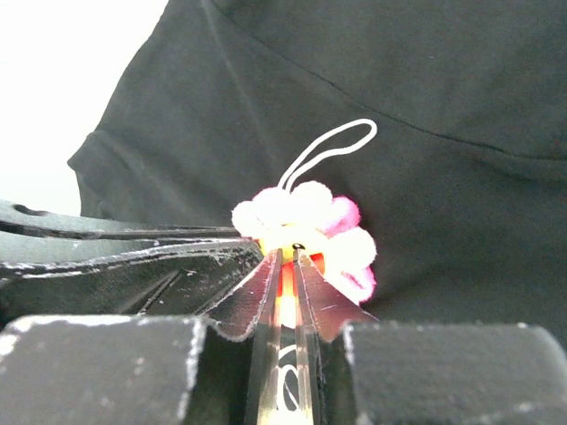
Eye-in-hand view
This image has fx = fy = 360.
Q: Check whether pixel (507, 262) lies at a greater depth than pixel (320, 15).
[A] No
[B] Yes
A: A
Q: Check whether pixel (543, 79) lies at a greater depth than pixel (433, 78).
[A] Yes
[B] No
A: B
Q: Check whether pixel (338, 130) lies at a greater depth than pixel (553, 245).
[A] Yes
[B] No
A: A
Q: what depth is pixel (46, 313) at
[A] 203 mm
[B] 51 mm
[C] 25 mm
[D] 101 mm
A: D
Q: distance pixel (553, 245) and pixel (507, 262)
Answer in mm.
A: 15 mm
